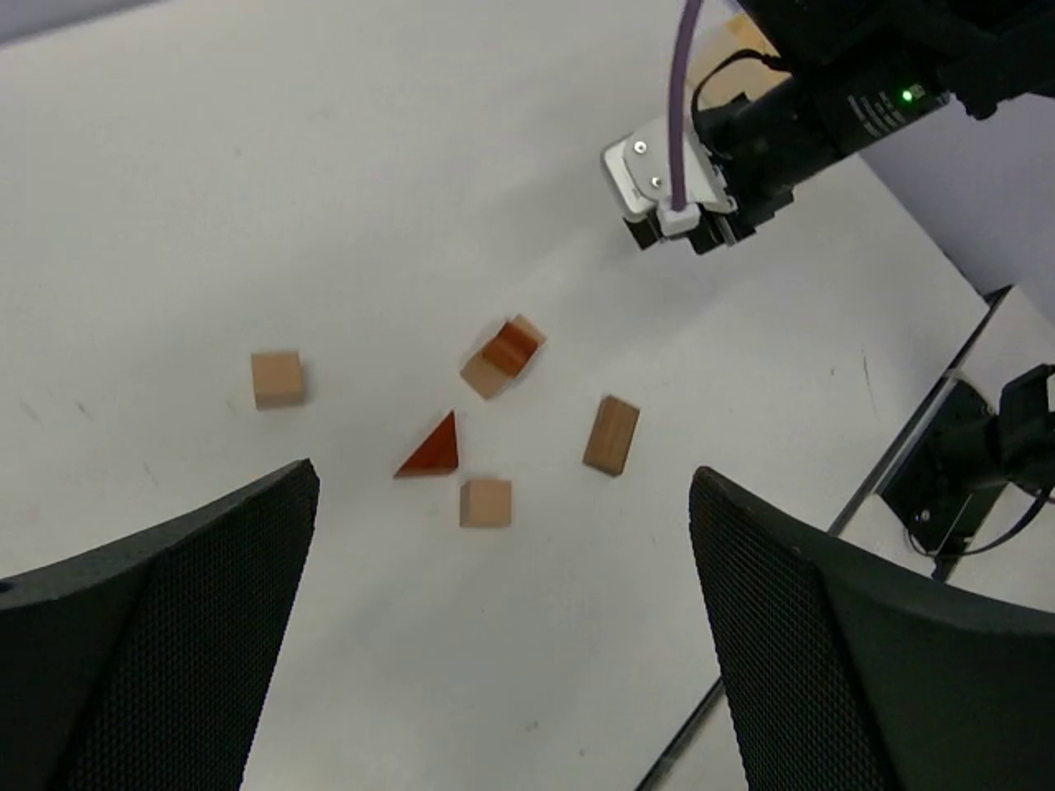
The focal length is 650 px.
Input: What does the tan cube seen at (485, 495) measure across?
[a] 3.6 cm
[b] 1.8 cm
Output: a
